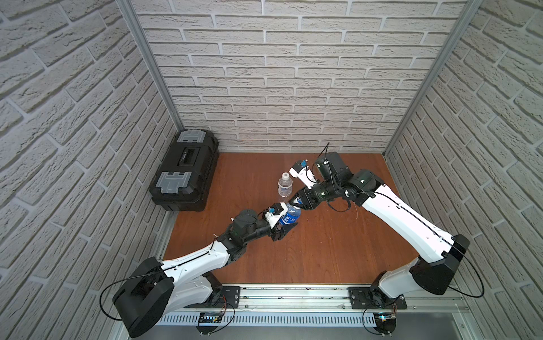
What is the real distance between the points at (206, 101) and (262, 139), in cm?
36.4
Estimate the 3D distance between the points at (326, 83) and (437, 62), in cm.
44.8
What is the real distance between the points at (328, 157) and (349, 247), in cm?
53.7
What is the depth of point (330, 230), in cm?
92.6
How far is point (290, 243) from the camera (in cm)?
88.8
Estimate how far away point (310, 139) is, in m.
1.203
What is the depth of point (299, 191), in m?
0.621
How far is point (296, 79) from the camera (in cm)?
92.7
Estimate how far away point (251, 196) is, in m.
1.037
